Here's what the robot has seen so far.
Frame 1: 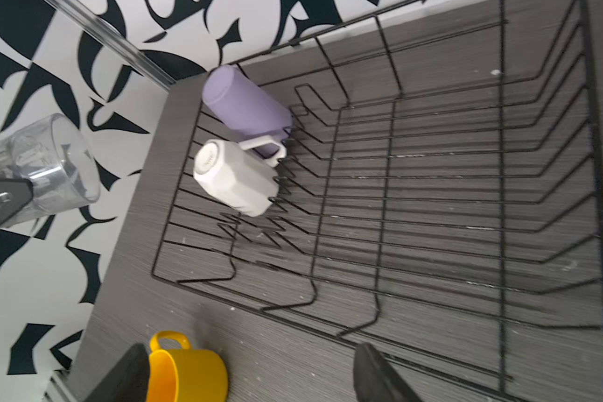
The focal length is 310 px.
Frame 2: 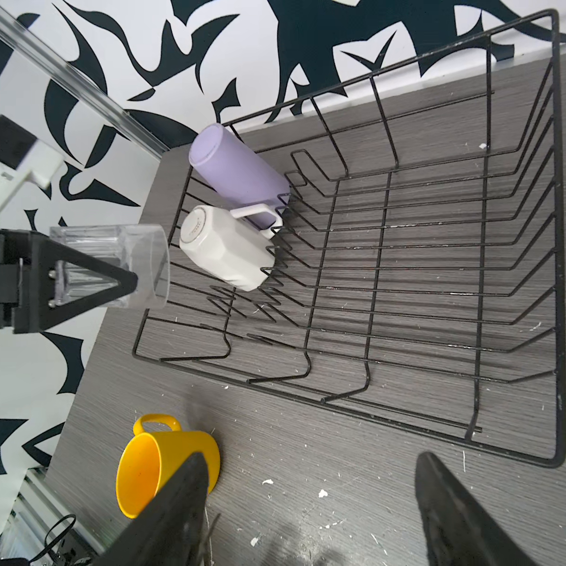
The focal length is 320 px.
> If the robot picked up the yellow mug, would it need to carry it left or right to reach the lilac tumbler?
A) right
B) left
A)
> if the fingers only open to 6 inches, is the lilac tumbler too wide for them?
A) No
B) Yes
A)
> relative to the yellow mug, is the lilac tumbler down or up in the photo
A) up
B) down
A)
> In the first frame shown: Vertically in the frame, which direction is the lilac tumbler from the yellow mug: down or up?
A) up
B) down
A)
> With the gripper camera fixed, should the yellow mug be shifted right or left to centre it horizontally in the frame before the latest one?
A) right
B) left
A)
